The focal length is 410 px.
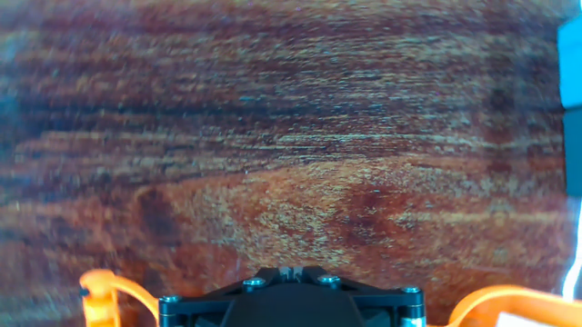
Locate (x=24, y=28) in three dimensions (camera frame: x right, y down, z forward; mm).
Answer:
(-229, -119, 347)

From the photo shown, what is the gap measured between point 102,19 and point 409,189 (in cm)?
29.8

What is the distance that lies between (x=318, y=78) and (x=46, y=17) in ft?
0.774

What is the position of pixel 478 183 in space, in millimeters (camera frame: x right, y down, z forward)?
(158, 12, 353)

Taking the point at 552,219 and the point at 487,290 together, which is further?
the point at 552,219

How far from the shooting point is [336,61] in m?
0.353

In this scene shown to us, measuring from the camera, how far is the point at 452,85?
0.355 m

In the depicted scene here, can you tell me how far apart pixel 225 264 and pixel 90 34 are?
0.225m

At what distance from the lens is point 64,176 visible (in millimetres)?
344

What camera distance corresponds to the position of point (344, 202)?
35.0 cm

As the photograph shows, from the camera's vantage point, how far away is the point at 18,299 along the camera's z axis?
34.0cm

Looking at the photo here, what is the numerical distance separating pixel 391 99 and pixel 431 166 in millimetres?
67

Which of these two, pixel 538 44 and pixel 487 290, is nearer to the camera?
pixel 487 290

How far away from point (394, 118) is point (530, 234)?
0.153 meters

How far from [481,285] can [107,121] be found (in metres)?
0.345

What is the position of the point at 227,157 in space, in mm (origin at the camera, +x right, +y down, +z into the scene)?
(-56, -10, 346)

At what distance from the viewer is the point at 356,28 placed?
0.354 metres

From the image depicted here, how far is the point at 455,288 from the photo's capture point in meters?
0.350

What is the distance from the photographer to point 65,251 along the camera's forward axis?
0.342m

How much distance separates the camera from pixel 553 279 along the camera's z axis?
352 mm
